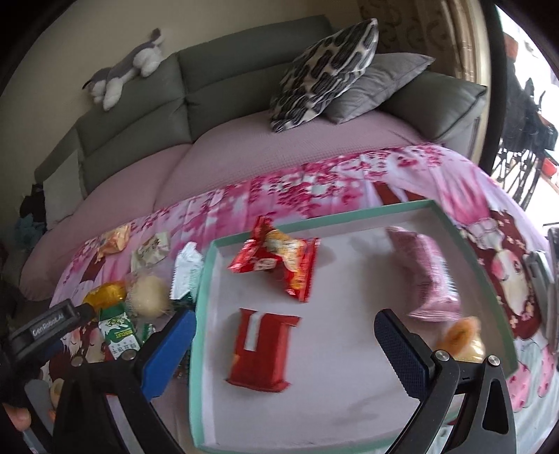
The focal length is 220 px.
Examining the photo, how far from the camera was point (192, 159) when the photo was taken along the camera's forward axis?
556 mm

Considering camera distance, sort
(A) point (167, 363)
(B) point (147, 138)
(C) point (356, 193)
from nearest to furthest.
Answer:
(A) point (167, 363) < (C) point (356, 193) < (B) point (147, 138)

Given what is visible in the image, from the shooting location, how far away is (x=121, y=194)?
0.58 metres

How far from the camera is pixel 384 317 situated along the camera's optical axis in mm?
92

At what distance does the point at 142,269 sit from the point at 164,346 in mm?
280

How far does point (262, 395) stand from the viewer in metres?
0.16

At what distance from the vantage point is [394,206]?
23.2 centimetres

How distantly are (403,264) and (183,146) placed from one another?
0.99 metres

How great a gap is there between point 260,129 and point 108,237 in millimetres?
470

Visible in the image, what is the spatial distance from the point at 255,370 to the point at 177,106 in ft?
3.56

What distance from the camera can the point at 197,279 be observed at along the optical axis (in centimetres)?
20.3

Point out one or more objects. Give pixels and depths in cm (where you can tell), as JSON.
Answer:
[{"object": "small yellow snack", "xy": [461, 339]}, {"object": "teal-rimmed tray", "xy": [206, 279], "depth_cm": 22.4}, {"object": "plush toy", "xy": [126, 70]}, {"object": "grey sofa", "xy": [140, 101], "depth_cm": 70.2}, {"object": "pink packet", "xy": [426, 276], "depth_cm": 15.2}, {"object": "red snack packet", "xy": [280, 262], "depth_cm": 19.5}]

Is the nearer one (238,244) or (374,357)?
(374,357)

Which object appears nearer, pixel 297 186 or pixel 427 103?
pixel 297 186

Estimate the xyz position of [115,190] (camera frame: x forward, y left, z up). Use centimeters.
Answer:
(63.0, 66.0, 21.9)

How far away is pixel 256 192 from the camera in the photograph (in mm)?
358

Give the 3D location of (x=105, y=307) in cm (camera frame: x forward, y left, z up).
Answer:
(22.4, 26.0, -8.9)

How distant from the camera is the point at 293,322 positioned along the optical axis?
0.18 meters
